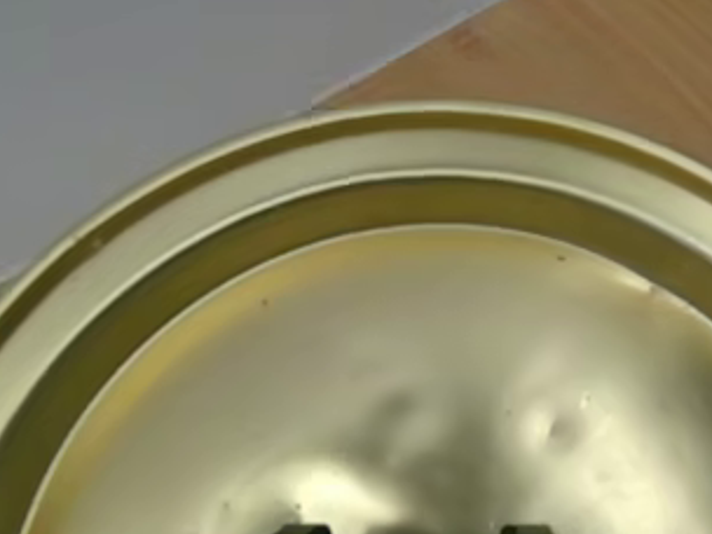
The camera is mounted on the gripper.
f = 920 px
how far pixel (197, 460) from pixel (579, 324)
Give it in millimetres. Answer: Roughly 70 millimetres in a straight line.
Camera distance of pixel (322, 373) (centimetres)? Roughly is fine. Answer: Estimated at 16 centimetres.
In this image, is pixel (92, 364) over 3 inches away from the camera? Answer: yes
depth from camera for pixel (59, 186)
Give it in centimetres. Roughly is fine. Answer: It's about 37 centimetres away.
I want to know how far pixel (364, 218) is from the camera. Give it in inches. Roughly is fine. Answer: About 6 inches.
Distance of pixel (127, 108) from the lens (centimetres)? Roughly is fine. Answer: Maybe 37 centimetres.
